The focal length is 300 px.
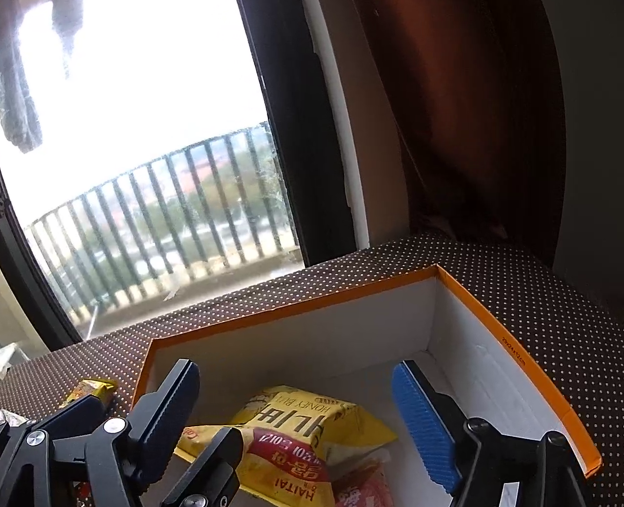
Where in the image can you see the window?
(126, 145)

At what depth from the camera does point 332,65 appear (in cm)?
47.3

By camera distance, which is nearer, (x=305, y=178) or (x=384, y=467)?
(x=384, y=467)

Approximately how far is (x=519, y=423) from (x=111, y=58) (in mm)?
860

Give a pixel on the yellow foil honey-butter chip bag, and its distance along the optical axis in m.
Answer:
(297, 443), 0.150 m

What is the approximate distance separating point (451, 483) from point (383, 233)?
584 millimetres

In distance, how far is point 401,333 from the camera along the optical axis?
11.79 inches

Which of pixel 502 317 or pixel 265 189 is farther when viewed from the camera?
pixel 265 189

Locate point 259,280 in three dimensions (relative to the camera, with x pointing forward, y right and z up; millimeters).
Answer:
(777, -137, -69)

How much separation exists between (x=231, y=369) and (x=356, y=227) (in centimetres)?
46.7

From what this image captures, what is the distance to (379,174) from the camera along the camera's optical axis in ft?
1.85

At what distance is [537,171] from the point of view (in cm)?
40.1

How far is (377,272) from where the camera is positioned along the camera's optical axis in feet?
1.64

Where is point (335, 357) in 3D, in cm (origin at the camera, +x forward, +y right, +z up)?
(29.6, 2.5, -10.6)

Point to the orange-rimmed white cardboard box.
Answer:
(467, 335)

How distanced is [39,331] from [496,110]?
109.8 cm

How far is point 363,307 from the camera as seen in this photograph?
27.7cm

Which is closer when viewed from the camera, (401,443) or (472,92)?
(401,443)

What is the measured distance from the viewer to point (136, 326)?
0.49m

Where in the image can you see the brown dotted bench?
(586, 306)

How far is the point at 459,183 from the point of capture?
0.46m
